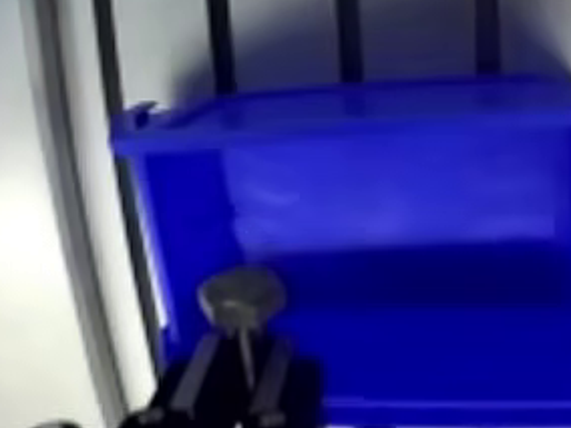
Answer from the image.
The spot at pixel column 481, row 266: more than 0.4 m from the lens or not? (Y/N) Answer: N
Tell me how far into the scene the spot at pixel column 366, row 83 sits, measured from the camera. Use meters. Answer: 0.276 m
What distance is the spot at pixel column 543, row 382 from the camera at in meters? Answer: 0.240 m
The spot at pixel column 366, row 83 is how far from the spot at pixel column 481, row 266 in meters? Answer: 0.083 m
The spot at pixel column 433, row 226 from the spot at pixel column 254, row 304, distance in meters? Answer: 0.145 m
Can you tell how far the spot at pixel column 254, row 304 is from the camera in meters? Answer: 0.162 m
Depth of the spot at pixel column 433, row 226 from the viewer in meters? Answer: 0.292 m
Please estimate how far the spot at pixel column 487, row 85 lies from the spot at pixel column 475, row 37. Use meters. Answer: 0.031 m
